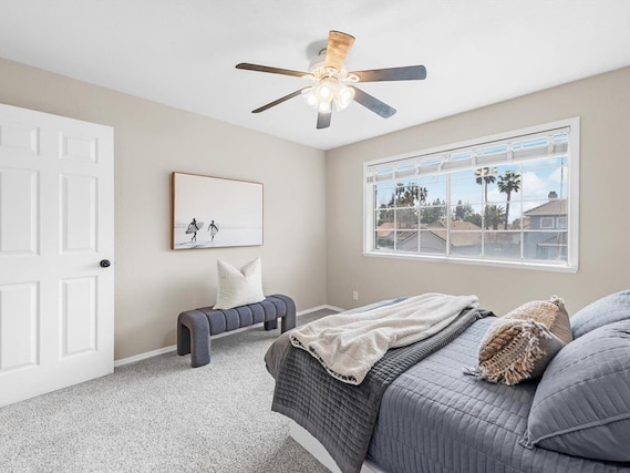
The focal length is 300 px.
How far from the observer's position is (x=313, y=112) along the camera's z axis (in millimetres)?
3266

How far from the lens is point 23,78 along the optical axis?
247 cm

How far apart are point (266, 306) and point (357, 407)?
2.08m

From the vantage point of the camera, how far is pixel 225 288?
3.19 m

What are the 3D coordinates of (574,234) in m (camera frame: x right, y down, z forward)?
(2.27, -0.02, 2.54)

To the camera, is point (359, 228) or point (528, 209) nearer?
point (528, 209)

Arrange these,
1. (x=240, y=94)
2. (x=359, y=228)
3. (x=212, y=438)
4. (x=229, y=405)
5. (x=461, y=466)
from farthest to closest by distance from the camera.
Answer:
(x=359, y=228) > (x=240, y=94) > (x=229, y=405) > (x=212, y=438) > (x=461, y=466)

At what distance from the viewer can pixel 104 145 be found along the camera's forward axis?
106 inches

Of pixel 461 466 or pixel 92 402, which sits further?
pixel 92 402

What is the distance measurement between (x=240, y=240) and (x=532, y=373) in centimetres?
316

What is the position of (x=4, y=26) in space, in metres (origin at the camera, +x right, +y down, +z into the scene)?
(-1.95, -1.33, 2.02)

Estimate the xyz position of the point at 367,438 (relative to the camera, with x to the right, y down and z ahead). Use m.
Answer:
(0.22, 0.86, 1.28)

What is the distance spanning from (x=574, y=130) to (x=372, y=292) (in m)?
2.78

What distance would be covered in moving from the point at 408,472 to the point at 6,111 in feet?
10.9

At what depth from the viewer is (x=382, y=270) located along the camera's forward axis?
406cm

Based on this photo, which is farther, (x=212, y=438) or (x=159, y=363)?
(x=159, y=363)

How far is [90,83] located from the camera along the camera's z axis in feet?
9.00

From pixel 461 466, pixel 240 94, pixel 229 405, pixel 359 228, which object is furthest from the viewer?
pixel 359 228

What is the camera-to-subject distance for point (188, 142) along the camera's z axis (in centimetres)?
334

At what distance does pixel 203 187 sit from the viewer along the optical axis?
134 inches

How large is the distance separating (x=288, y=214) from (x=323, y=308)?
62.0 inches

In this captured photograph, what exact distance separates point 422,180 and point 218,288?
8.92 ft

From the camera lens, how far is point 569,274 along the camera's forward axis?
2567 mm
